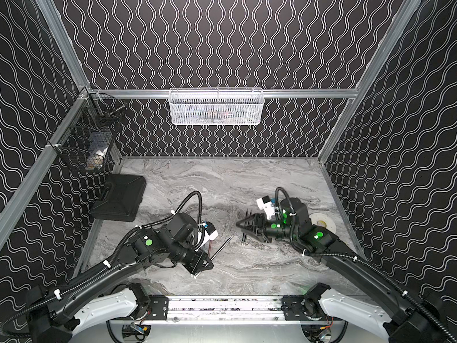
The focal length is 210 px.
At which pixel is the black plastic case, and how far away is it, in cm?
(123, 193), 100.5 cm
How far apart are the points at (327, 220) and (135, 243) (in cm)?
85.7
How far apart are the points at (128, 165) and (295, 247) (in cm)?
96.6
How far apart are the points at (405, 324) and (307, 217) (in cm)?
27.0
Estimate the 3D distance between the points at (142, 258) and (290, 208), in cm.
38.8
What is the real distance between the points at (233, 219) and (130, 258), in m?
0.591
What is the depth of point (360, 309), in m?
0.541
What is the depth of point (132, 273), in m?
0.487
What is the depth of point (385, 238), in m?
0.802
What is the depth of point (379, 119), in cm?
84.5
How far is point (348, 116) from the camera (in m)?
1.027
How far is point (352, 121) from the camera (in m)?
1.022
